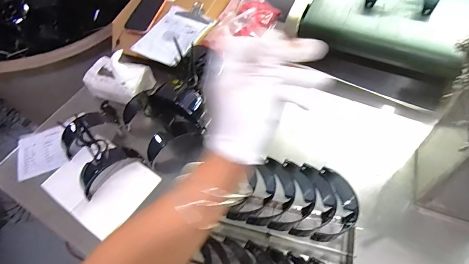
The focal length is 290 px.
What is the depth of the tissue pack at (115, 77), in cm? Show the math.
Edge pixels: (94, 96), (145, 65)
Physical size: about 16.1 cm
Size in pixels = sqrt((145 - 94)^2 + (96 - 65)^2) = 60 px
Distance from the camera = focal length * physical size / size in pixels = 290 * 16.1 / 60 = 77.8 cm
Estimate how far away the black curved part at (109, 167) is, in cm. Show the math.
Edge pixels: (84, 193), (138, 153)
Physical size: about 15.1 cm
Size in pixels = sqrt((138 - 84)^2 + (193 - 153)^2) = 67 px
Distance from the camera = focal length * physical size / size in pixels = 290 * 15.1 / 67 = 65.4 cm
